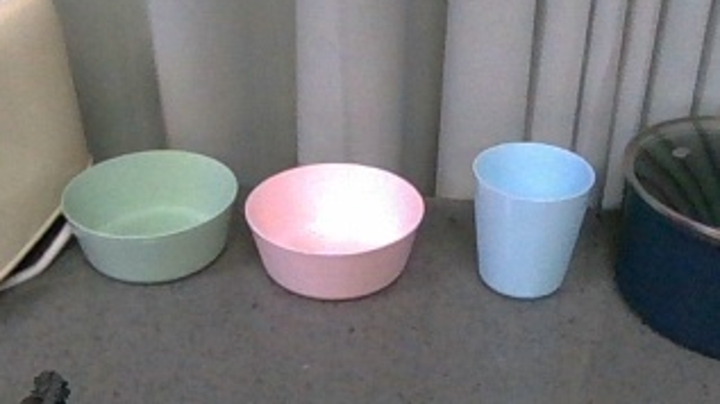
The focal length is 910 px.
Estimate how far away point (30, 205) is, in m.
0.59
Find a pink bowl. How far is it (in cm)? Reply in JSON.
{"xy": [332, 225], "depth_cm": 63.3}
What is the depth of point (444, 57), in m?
0.65
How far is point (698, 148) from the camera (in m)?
0.57
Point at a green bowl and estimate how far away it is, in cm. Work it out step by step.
Pixel: (146, 214)
Endpoints: (67, 216), (228, 216)
Apparent size = 228 − 67 = 161 px
Physical size ≈ 10.8 cm
Distance = focal length × physical size / apparent size = 910 × 10.8 / 161 = 61.0 cm
